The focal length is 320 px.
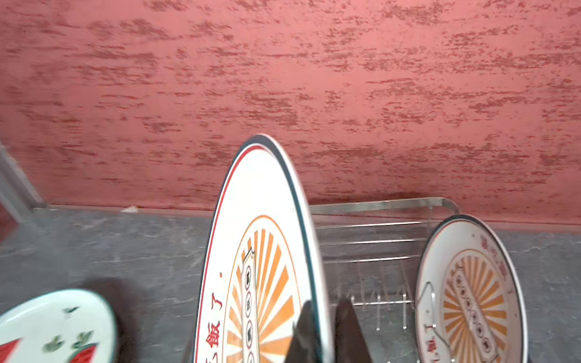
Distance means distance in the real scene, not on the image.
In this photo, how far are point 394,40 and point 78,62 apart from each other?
0.456m

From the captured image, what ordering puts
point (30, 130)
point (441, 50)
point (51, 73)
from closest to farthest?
point (441, 50) → point (51, 73) → point (30, 130)

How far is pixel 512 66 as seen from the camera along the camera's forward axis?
14.19 inches

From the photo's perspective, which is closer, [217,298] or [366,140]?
[217,298]

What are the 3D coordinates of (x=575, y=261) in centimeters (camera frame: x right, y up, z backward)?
(41.1, -10.7, -43.9)

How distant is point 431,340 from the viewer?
1.229 feet

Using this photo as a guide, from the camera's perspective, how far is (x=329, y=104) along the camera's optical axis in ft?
1.458

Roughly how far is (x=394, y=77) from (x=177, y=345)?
428 millimetres

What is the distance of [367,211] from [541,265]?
26.2 cm

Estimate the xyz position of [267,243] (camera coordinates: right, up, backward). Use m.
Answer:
(-0.010, -0.027, -0.163)

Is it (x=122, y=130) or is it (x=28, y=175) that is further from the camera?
(x=28, y=175)

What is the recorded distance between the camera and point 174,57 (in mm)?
450

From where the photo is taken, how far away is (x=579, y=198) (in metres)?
0.468

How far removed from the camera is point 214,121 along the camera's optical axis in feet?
1.666

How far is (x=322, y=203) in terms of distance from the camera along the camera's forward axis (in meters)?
0.580

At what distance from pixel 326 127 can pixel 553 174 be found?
0.348m

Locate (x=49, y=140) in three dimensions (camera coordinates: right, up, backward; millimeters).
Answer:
(-425, 72, -616)

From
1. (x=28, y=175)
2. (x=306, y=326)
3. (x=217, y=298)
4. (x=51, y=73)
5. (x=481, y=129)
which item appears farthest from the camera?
(x=28, y=175)

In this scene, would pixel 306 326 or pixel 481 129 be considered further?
pixel 481 129

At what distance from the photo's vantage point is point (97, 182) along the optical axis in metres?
0.666

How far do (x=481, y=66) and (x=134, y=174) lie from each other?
59.6 cm

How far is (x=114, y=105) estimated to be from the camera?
1.737ft

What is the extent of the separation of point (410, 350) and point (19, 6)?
66.3cm
